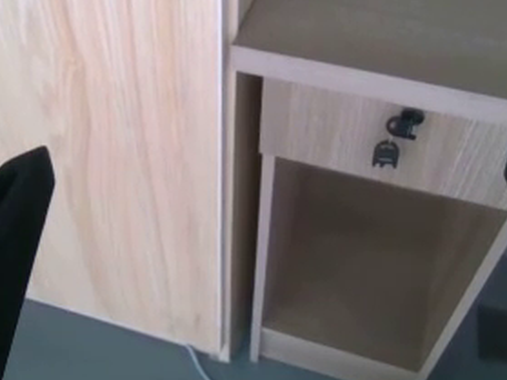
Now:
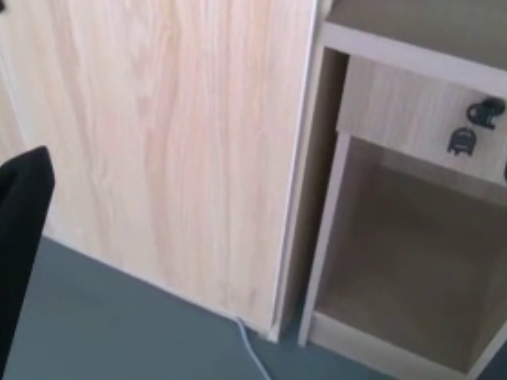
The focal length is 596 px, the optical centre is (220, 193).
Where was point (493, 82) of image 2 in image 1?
[409, 94]
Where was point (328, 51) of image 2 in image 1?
[240, 76]
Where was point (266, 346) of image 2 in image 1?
[218, 367]
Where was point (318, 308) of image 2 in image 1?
[266, 324]
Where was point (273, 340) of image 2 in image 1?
[225, 361]
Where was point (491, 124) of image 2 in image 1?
[412, 135]
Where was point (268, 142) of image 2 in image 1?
[191, 170]
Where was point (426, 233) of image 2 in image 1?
[365, 233]
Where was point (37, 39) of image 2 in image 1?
out of view
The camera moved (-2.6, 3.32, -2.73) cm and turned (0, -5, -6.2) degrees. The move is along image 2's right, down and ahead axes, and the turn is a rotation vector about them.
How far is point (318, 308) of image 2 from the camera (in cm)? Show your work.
In image 1: (266, 324)
Lens distortion: small
With the camera's turn undone = (266, 324) rotated by (0, 5, 6.2) degrees = (304, 332)
Disparity in y = 332 − 308 = 24 px
Pixels from centre = 332 − 193 = 139 px
Depth = (focal length × move down − pixels from centre × move ahead) ÷ disparity = (596 × 3.32 − 139 × (-2.73)) ÷ 24 = (1978.72 − (-379.47)) ÷ 24 = 2358.19 ÷ 24 = 98.3 cm
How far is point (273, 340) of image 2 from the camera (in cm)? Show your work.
In image 1: (225, 361)
Lens distortion: small
With the camera's turn undone = (225, 361) rotated by (0, 5, 6.2) degrees = (259, 364)
Disparity in y = 364 − 340 = 24 px
Pixels from centre = 364 − 193 = 171 px
Depth = (focal length × move down − pixels from centre × move ahead) ÷ disparity = (596 × 3.32 − 171 × (-2.73)) ÷ 24 = (1978.72 − (-466.83)) ÷ 24 = 2445.55 ÷ 24 = 101.9 cm
